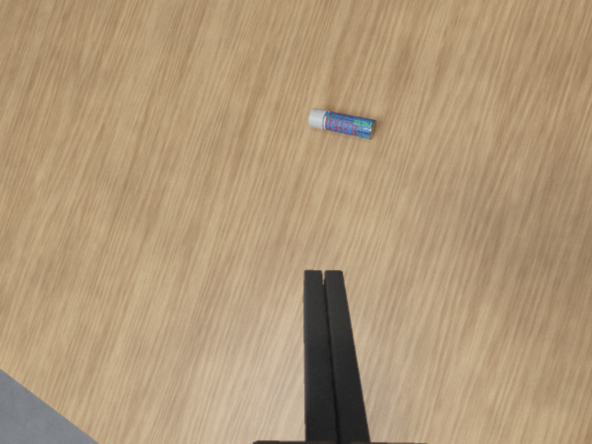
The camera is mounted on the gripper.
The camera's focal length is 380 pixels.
how much to nudge the hand left or right for the battery @ column 342, row 123
A: left 2.3 cm
B: right 2.3 cm
B

Estimate the left/right move needed to align the gripper with pixel column 178, row 274.
A: left 11.4 cm
B: right 11.4 cm
A

What translation, sideways and vertical only, points the jaws at pixel column 172, row 21?
A: right 13.5 cm / up 7.7 cm
B: left 13.5 cm / down 7.7 cm
C: right 13.5 cm / down 7.7 cm
D: left 13.5 cm / up 7.7 cm
D

Measure how far pixel column 292, row 241 is from the gripper's fingertips.
A: 10.1 cm
B: 15.6 cm
B

how far in front of the tool tip is the battery @ column 342, row 123, along the approach
A: 46.1 cm
B: 16.8 cm
C: 27.8 cm
D: 76.3 cm
B

